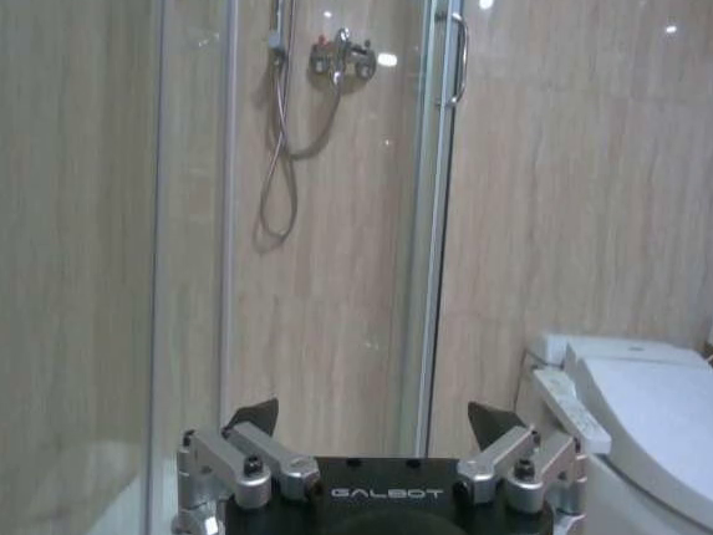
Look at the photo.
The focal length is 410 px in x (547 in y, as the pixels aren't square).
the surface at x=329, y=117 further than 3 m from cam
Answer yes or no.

no

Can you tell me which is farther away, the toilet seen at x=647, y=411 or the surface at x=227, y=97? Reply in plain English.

The toilet seen at x=647, y=411 is further.

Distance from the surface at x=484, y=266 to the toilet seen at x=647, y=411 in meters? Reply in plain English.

0.56 m

